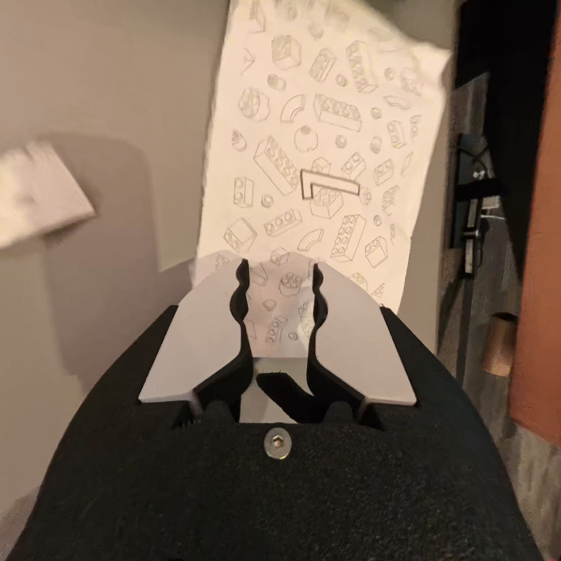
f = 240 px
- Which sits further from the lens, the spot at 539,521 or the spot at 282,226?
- the spot at 539,521
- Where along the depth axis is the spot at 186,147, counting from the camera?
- about 131 mm
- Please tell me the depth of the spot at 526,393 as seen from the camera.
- about 179 mm
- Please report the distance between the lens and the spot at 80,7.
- about 108 mm
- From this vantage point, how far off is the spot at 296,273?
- about 152 mm
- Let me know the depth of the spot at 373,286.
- about 165 mm
